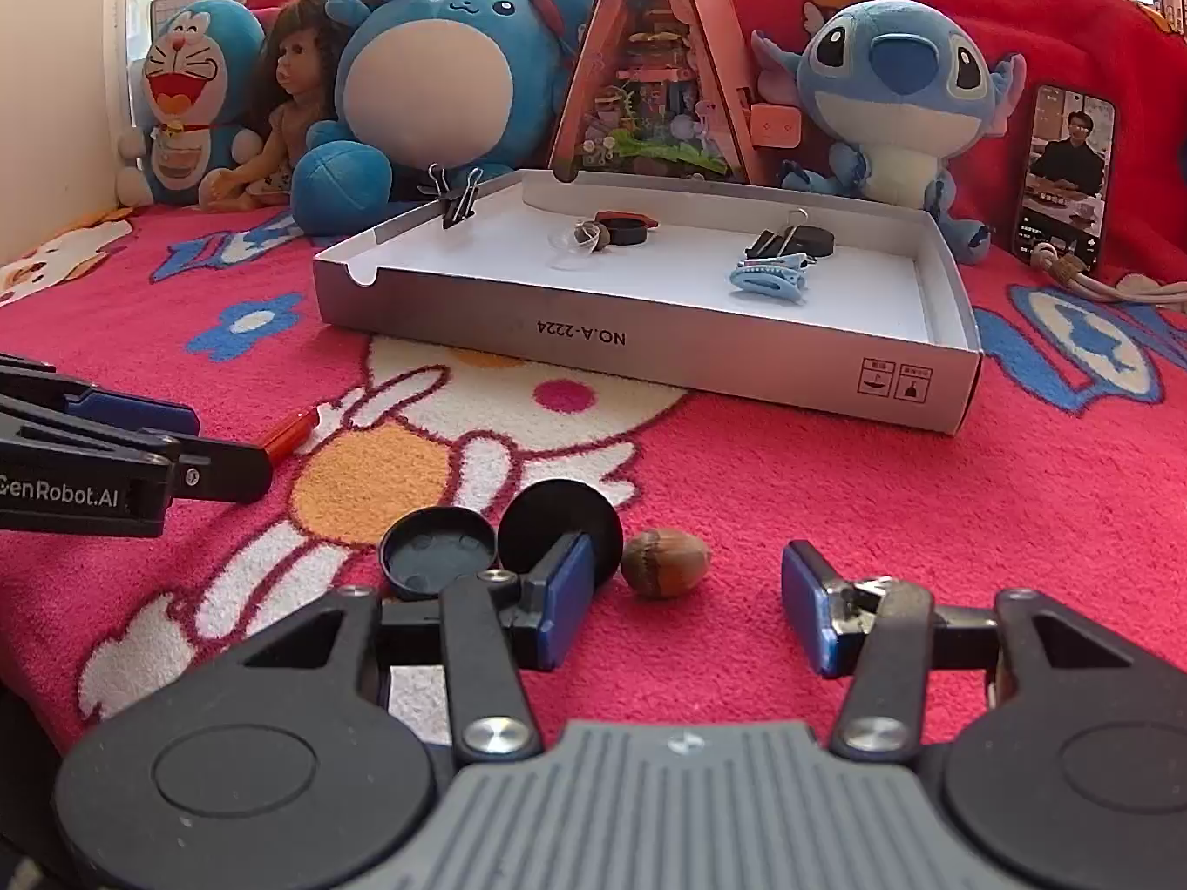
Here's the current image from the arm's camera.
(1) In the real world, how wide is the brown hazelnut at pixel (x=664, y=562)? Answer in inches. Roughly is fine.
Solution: 1
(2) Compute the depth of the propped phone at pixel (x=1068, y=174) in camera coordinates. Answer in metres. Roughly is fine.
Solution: 0.44
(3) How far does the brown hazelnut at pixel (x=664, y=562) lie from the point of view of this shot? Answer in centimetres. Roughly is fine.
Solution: 16
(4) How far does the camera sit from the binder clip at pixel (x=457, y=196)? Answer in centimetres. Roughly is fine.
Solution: 38
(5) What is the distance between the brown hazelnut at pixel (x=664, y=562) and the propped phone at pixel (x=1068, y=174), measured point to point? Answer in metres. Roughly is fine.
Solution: 0.48
